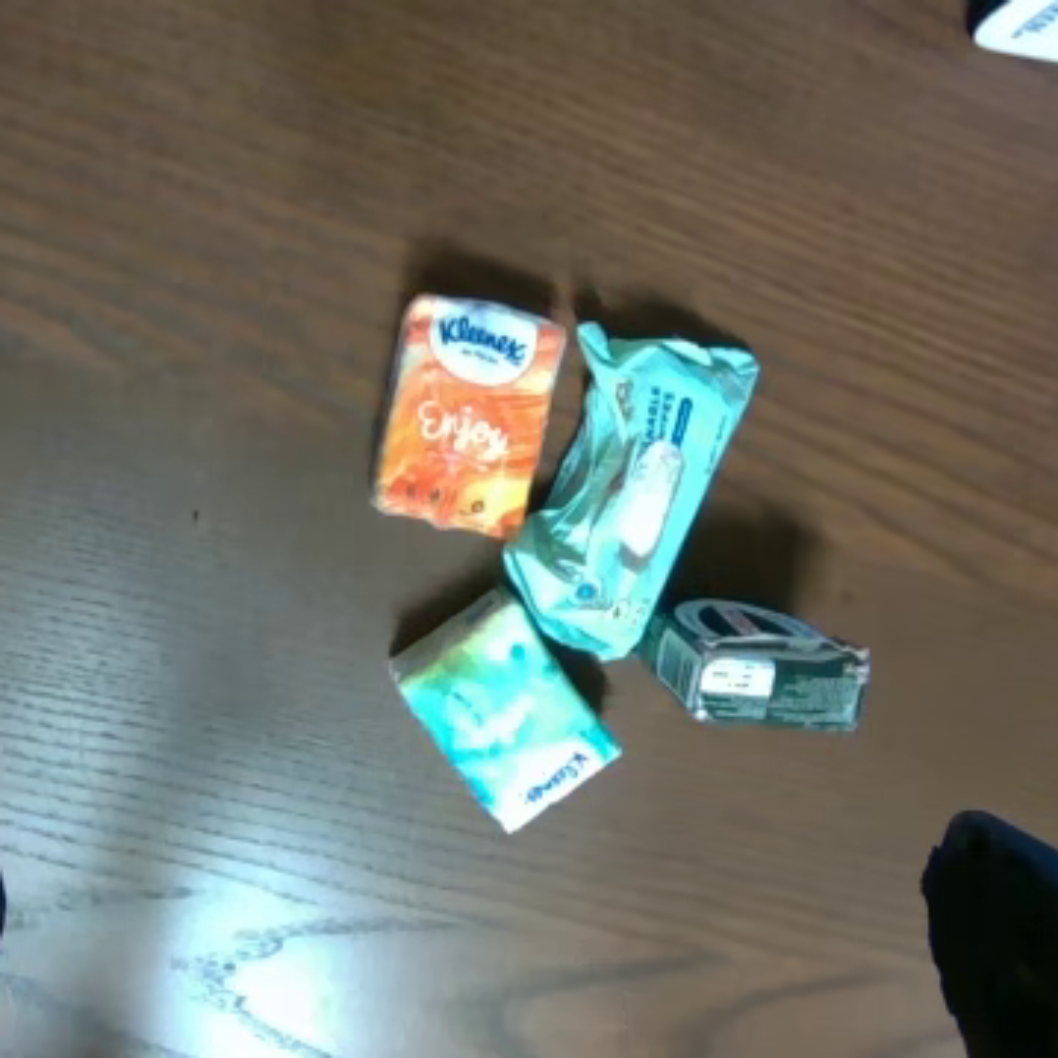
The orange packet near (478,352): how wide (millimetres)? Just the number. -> 51
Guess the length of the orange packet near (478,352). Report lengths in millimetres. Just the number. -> 75
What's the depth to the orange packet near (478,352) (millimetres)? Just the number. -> 313
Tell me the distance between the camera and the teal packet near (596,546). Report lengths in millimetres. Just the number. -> 329
